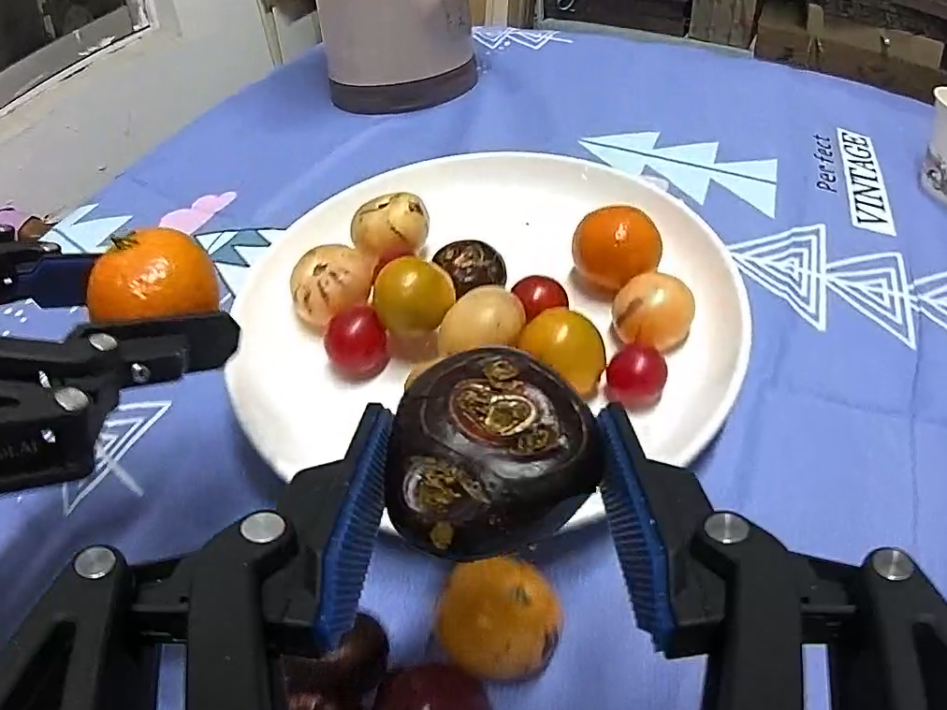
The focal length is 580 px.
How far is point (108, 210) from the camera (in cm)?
42.9
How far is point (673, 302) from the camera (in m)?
0.260
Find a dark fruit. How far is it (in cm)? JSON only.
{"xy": [333, 679], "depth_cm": 14.8}
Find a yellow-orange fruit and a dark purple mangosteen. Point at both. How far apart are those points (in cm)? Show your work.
Yellow-orange fruit: pixel (497, 615), depth ≈ 15.9 cm
Dark purple mangosteen: pixel (492, 452), depth ≈ 10.2 cm
Offset in the image plane ≈ 7.5 cm
Depth offset = 15.9 - 10.2 = 5.7 cm
Total distance = √(offset in the image plane² + depth offset²) = √(7.5² + 5.7²) = 9.4 cm
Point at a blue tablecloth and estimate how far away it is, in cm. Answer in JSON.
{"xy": [875, 410], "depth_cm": 23.8}
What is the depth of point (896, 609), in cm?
5.3
